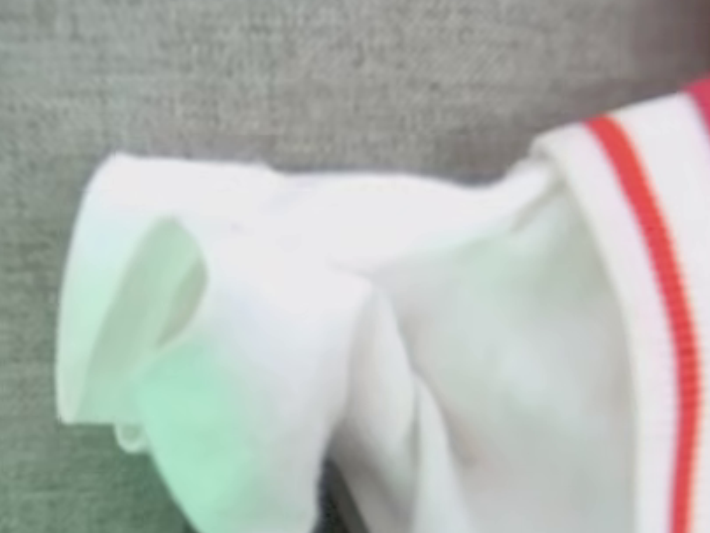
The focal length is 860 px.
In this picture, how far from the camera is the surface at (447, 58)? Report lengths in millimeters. 103 mm
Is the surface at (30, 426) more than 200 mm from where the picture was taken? no
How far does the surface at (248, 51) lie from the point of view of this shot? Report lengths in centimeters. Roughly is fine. 10 cm
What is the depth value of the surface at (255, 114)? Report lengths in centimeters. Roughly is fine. 10 cm
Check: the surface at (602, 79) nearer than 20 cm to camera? yes
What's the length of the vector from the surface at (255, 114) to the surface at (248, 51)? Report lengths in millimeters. 7 mm
